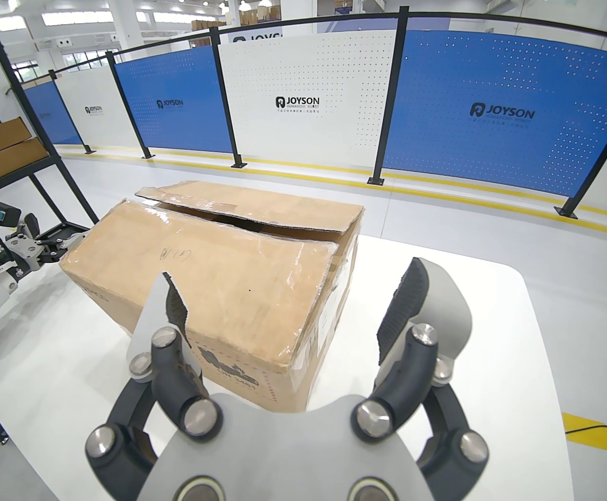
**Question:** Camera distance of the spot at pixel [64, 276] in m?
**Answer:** 0.47 metres

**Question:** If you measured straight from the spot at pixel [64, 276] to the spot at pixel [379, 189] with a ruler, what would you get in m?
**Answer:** 2.06 metres

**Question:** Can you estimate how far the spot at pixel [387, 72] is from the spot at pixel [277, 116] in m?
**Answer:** 0.98 metres

